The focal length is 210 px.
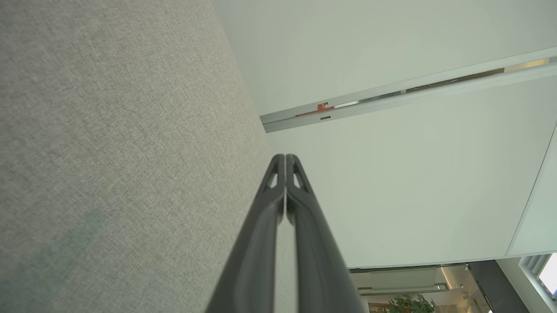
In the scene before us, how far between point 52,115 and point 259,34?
613mm

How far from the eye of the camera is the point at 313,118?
2.476 ft

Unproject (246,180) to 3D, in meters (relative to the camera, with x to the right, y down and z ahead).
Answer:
(-0.047, 0.047, 0.315)

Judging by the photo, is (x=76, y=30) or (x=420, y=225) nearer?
(x=76, y=30)

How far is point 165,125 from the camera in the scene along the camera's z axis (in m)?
0.190

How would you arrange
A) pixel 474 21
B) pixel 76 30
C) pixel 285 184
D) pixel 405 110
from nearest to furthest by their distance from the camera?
pixel 285 184 → pixel 76 30 → pixel 474 21 → pixel 405 110

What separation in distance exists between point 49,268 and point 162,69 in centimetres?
17.0

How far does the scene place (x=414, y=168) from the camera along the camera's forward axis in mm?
809

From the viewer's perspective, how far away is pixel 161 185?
176 mm

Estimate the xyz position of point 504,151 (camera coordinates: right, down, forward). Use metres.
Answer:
(0.806, 0.011, 0.719)

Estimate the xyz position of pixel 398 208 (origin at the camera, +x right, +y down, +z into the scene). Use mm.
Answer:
(533, 267, 926)

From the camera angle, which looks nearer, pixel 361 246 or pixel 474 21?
pixel 474 21

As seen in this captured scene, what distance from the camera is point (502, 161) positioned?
0.740 m

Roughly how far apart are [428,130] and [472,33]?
0.305 metres

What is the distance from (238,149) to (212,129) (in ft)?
0.205

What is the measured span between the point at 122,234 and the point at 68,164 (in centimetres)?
5.6

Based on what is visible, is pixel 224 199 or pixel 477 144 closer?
pixel 224 199

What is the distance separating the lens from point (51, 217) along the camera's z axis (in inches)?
4.26

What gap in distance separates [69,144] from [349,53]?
0.668 metres

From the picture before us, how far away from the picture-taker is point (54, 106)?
0.116m

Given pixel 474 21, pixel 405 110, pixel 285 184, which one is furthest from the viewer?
pixel 405 110

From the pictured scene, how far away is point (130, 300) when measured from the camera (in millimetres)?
139

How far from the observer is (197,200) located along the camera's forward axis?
0.211m
